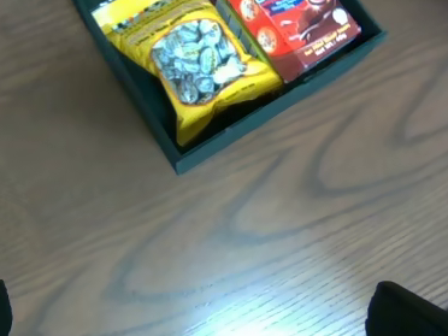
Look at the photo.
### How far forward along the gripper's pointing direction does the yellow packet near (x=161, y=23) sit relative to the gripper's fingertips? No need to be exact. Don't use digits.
three hundred six millimetres

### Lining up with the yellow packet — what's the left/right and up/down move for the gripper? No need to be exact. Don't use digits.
left twenty-one millimetres and up thirty millimetres

